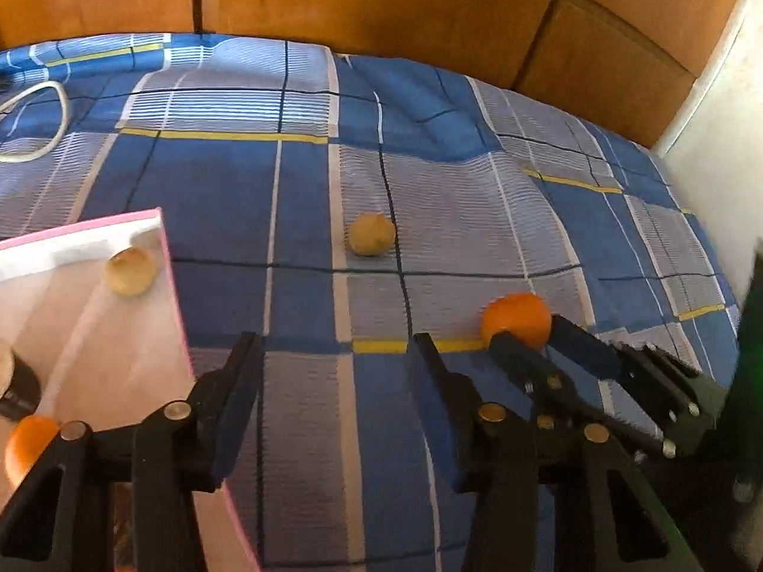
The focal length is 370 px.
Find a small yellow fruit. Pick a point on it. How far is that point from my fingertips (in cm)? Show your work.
Where the fingertips would meet: at (332, 339), depth ≈ 13.1 cm
Small yellow fruit: at (371, 234), depth ≈ 20.6 cm
Ahead = object depth − fingertip depth = 20.6 − 13.1 = 7.5 cm
Right of the fingertips ≈ 2.2 cm
Down from the fingertips ≈ -4.0 cm
Straight-line distance = √(ahead² + right² + down²) = √(7.5² + 2.2² + (-4.0)²) = 8.8 cm
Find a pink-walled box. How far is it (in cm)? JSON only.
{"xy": [110, 357], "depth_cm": 14.8}
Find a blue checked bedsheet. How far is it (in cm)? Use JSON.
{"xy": [262, 145], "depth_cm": 25.3}
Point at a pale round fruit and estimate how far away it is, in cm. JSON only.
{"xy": [129, 271], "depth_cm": 15.9}
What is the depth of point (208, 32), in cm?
32.4
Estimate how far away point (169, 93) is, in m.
0.261
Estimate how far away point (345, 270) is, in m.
0.207
